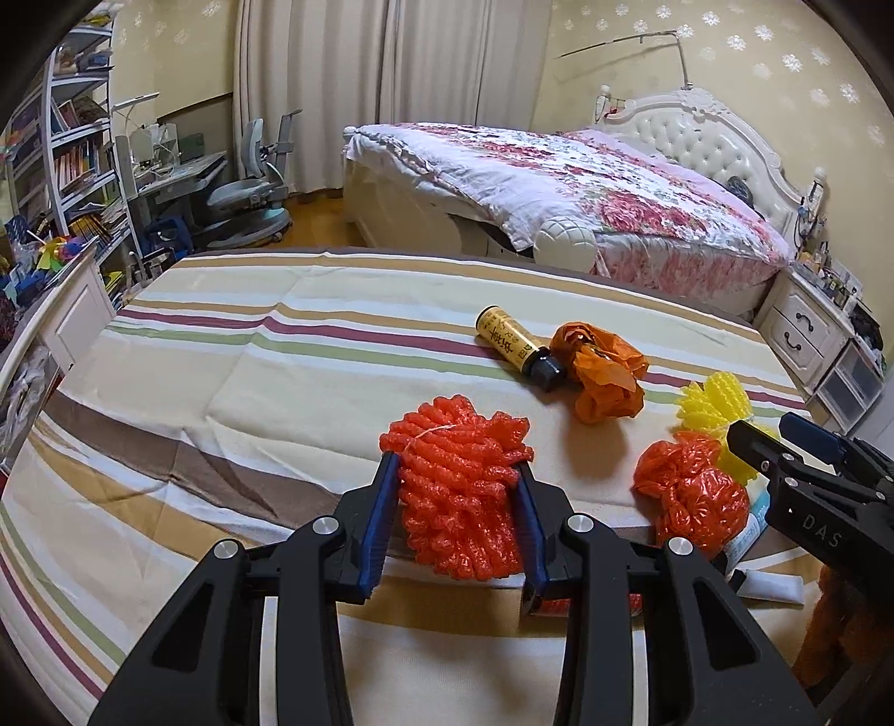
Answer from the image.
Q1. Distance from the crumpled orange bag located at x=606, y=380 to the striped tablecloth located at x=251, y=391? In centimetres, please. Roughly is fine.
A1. Roughly 21 cm.

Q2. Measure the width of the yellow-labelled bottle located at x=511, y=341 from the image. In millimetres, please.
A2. Roughly 23 mm.

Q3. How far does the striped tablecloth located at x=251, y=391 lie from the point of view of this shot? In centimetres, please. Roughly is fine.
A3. Roughly 19 cm.

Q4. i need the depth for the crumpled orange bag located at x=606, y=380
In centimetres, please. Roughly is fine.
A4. Roughly 16 cm.

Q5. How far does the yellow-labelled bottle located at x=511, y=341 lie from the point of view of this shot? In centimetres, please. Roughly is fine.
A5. Roughly 22 cm.

